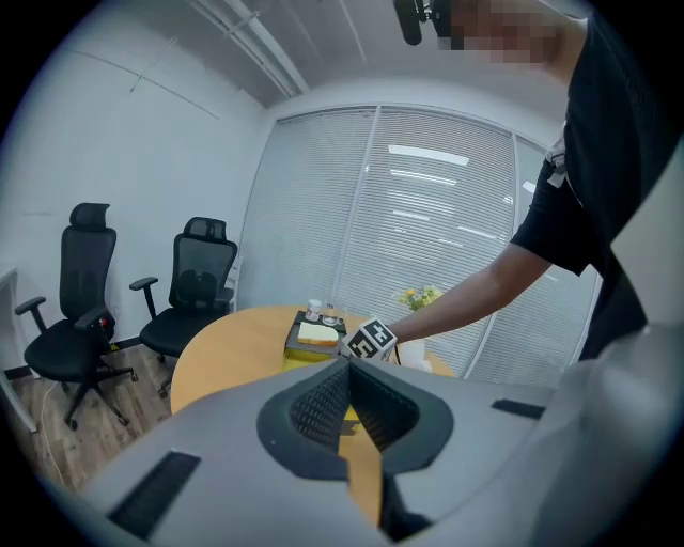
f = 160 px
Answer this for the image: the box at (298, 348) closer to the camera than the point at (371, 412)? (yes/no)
no
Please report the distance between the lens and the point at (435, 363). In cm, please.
Roughly 60.8 centimetres from the viewpoint.
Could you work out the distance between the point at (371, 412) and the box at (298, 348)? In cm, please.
I get 42.9 centimetres.
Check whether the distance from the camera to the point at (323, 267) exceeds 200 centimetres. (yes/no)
no
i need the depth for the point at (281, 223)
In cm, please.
It's roughly 127.2 centimetres from the lens.
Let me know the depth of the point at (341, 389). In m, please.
It's roughly 0.086 metres from the lens.
